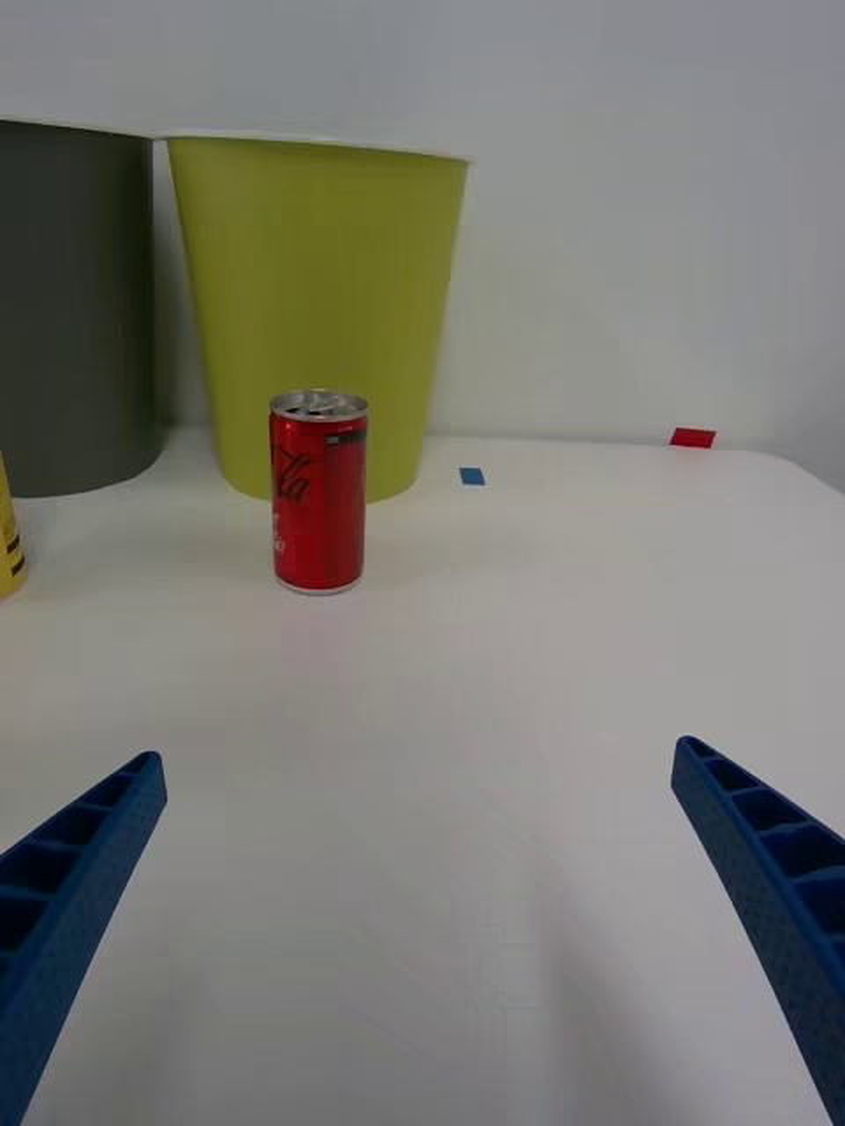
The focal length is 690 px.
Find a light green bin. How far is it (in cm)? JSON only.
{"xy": [317, 299], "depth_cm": 42.3}
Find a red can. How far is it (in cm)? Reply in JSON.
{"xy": [319, 491], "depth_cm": 35.9}
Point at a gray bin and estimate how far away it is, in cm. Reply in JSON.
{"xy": [71, 308], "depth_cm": 43.7}
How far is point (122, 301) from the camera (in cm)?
46.2
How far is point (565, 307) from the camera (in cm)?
61.9
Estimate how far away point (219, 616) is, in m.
0.371
